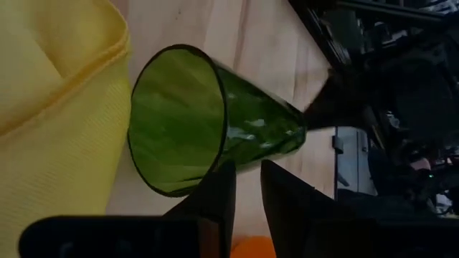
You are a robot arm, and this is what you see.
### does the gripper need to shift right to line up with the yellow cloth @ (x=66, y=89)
No

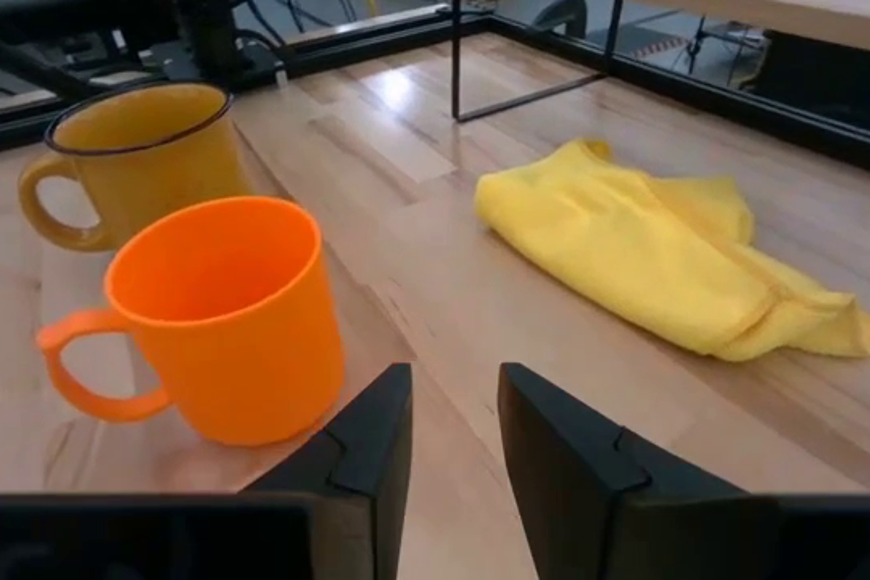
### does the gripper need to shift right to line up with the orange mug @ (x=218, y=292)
No

